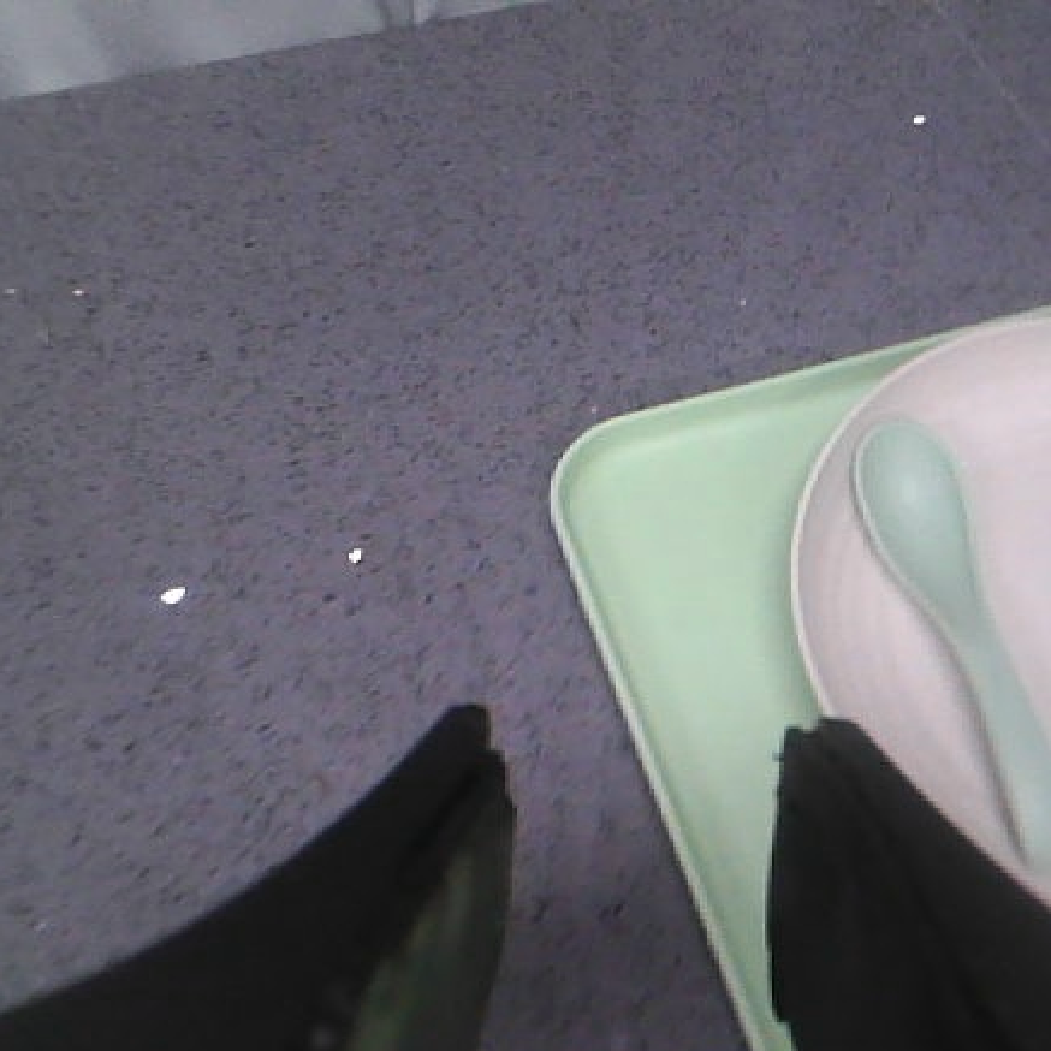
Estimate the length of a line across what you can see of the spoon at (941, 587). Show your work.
Actual size ≈ 14.3 cm
Edges: (884, 425), (1041, 869)
Size in pixels = √((1041 − 884)² + (869 − 425)²) = 471 px
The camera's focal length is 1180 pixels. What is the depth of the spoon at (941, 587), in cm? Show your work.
Depth = focal length × actual size ÷ size in pixels = 1180 × 14.3 ÷ 471 = 35.8 cm
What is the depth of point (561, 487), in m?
0.384
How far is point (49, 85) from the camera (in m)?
0.494
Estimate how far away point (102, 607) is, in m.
0.371
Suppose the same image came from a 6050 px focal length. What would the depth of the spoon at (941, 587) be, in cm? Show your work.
Depth = focal length × actual size ÷ size in pixels = 6050 × 14.3 ÷ 471 = 183.7 cm
